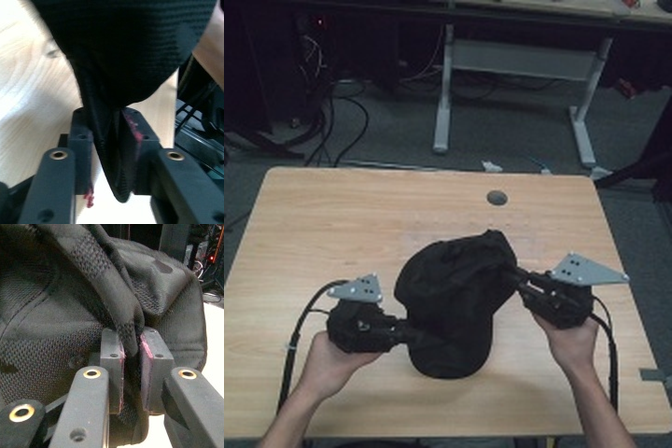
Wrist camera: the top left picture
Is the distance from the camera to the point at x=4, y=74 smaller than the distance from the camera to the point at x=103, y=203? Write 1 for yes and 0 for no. 0
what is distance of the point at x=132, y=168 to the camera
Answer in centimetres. 8 cm
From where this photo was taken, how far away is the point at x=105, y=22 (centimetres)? 8 cm
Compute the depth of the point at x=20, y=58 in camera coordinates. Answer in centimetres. 29 cm
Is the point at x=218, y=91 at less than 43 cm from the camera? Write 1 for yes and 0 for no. 0
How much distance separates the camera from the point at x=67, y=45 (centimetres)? 8 cm
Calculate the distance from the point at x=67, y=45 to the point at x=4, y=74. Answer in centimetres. 22 cm
